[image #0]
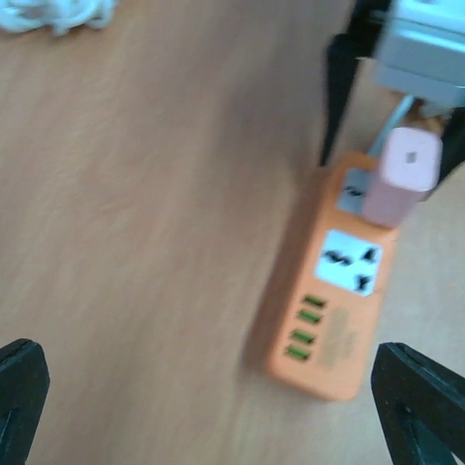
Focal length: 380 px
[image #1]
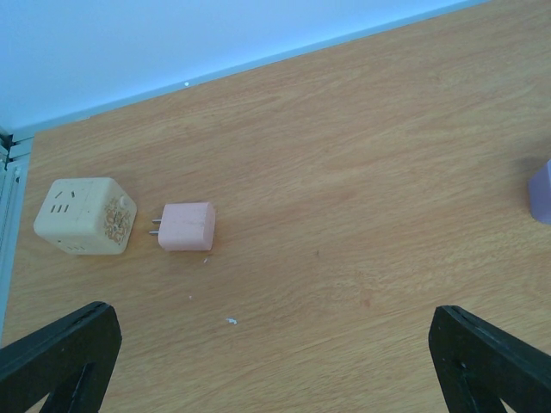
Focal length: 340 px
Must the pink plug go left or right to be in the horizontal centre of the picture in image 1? Right
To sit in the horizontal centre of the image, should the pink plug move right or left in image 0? Left
